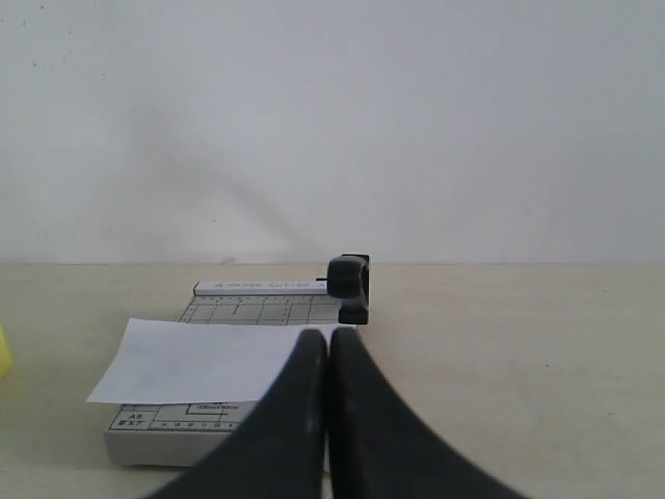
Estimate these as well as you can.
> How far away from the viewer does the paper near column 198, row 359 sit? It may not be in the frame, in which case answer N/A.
About 45.2 centimetres
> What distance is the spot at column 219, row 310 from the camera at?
About 53.4 centimetres
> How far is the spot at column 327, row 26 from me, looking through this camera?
About 58.8 centimetres
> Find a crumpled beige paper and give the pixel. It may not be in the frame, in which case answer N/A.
N/A
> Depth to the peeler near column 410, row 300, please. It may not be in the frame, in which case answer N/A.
N/A
